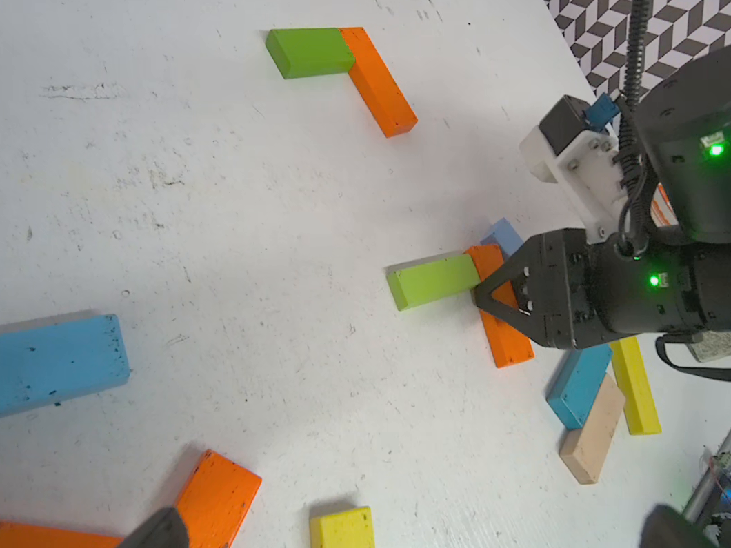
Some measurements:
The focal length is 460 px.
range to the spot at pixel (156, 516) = 9.1 cm
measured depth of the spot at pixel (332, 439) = 26.1 cm
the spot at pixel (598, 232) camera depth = 28.0 cm
